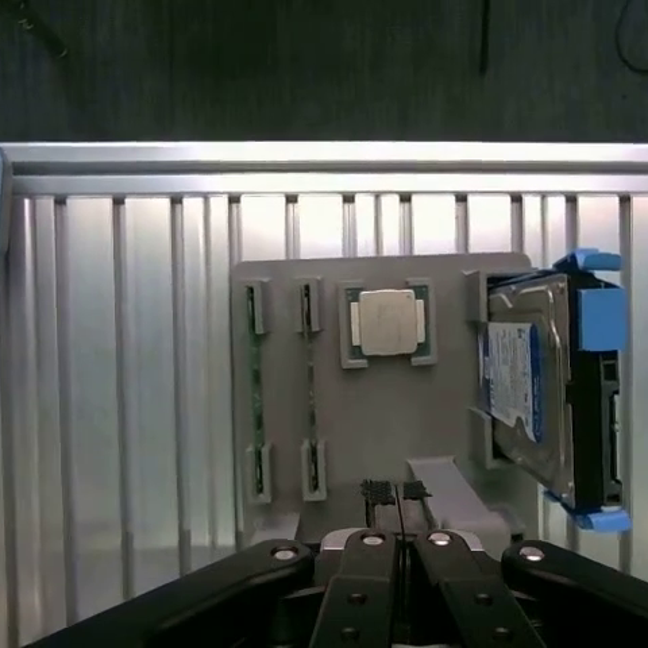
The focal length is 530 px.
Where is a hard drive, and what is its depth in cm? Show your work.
Position in the image: (552, 338)
Edge pixels: (551, 495), (553, 268)
Size in the image = √((553 − 551)² + (495 − 268)²) = 227 px
Physical size ≈ 10.5 cm
Distance = focal length × physical size / size in the image = 530 × 10.5 / 227 = 24.5 cm
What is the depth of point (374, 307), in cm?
35.4
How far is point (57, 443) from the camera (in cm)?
36.8
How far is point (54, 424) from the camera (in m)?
0.367
